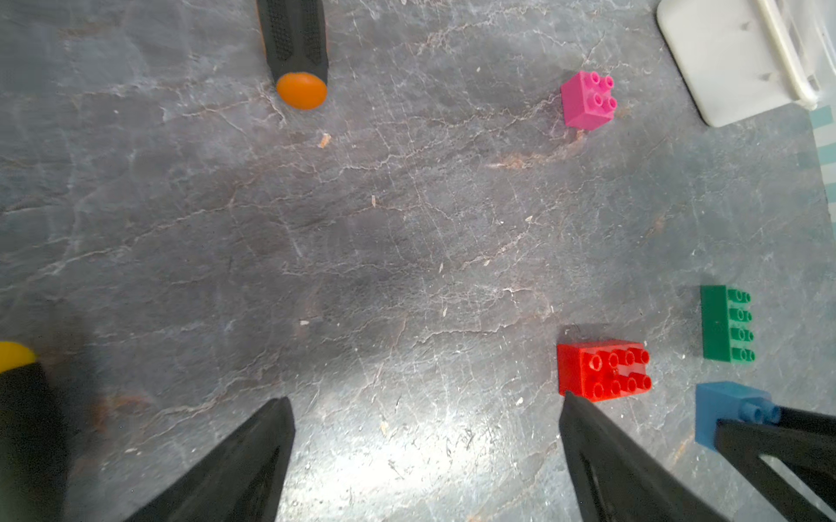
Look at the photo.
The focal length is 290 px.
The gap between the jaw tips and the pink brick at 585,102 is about 23 cm.
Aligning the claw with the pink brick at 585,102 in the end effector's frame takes 12 cm right and 9 cm up.
